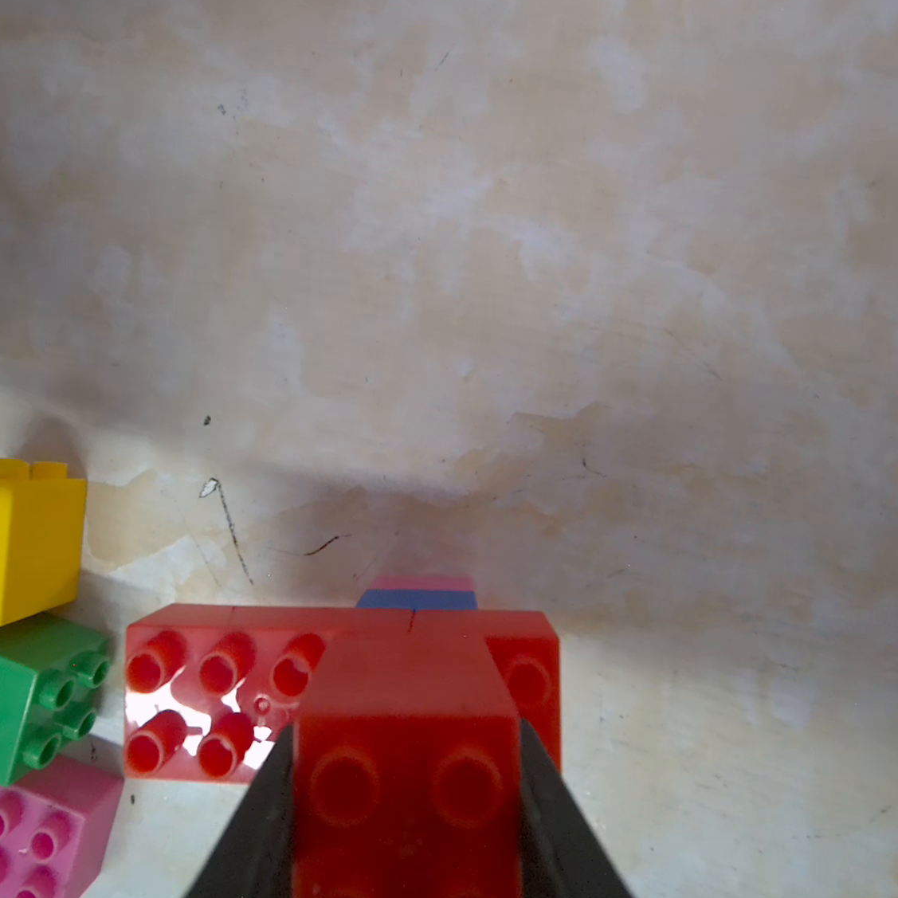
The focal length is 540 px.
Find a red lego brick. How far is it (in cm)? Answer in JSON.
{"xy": [408, 774], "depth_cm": 7.4}
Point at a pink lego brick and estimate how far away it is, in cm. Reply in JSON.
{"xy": [47, 820], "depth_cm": 15.9}
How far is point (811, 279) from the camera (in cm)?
16.5
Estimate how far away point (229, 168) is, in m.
0.183
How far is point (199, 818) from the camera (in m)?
0.176
